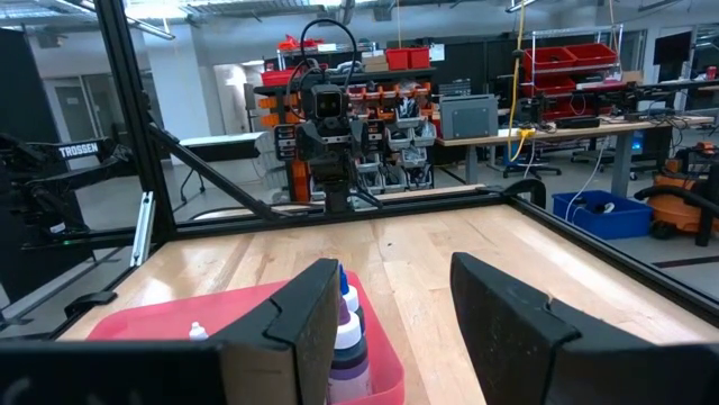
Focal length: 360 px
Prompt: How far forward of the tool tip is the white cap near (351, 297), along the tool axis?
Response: Estimated 0.13 metres.

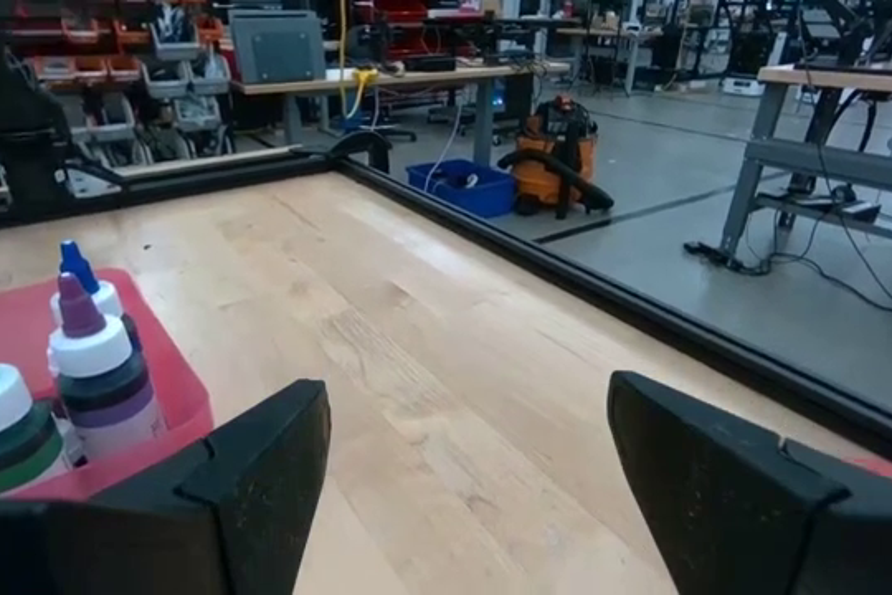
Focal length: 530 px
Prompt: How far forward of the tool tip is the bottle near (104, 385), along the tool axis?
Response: Estimated 0.09 metres.

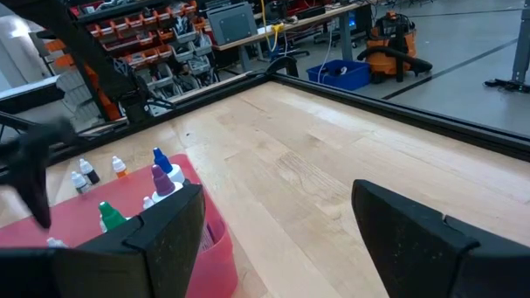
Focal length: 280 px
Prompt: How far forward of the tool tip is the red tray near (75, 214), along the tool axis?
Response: Estimated 0.18 metres.

